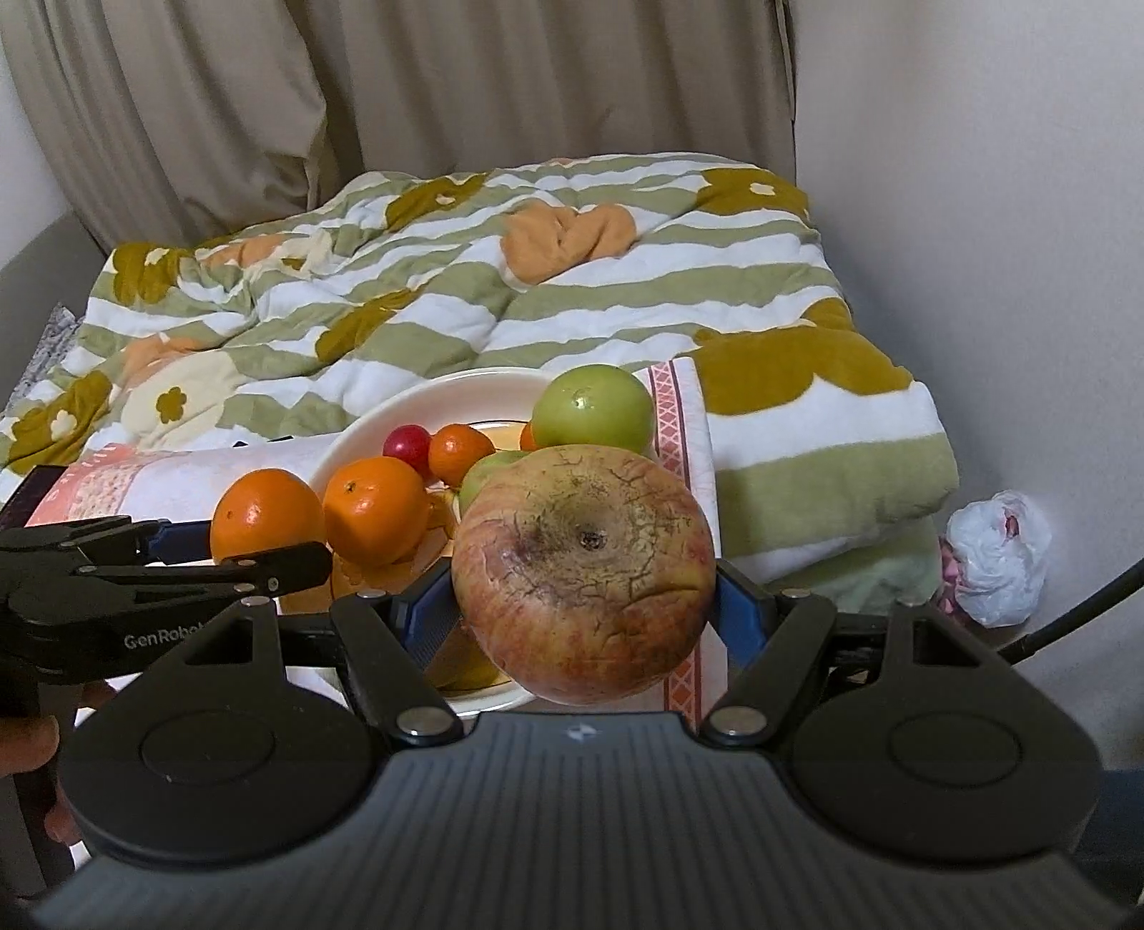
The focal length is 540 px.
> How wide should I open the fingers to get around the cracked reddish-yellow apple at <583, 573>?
Approximately 59 millimeters
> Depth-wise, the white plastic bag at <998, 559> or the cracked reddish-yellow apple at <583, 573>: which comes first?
The cracked reddish-yellow apple
